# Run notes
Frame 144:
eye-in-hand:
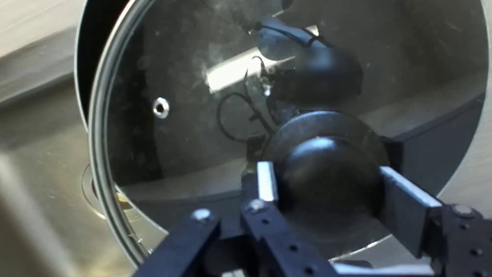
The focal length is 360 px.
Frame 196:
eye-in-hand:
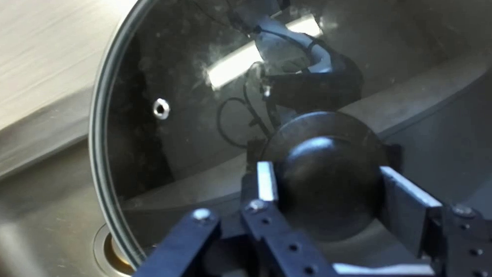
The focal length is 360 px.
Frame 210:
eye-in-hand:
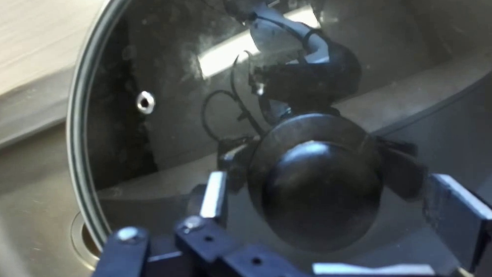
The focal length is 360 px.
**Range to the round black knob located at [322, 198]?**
148 millimeters.

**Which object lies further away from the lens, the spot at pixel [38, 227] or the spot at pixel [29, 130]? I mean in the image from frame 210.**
The spot at pixel [38, 227].

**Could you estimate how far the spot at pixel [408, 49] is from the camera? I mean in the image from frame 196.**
186 millimeters.

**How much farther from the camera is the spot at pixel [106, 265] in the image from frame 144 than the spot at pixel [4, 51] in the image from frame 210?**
335 millimeters.

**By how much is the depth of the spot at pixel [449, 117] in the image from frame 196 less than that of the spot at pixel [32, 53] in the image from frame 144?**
147 millimeters.

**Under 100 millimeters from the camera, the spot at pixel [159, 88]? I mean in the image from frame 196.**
No.

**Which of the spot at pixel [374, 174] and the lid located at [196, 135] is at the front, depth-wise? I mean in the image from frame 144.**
The spot at pixel [374, 174].

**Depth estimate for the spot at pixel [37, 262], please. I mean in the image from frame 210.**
542 millimeters.

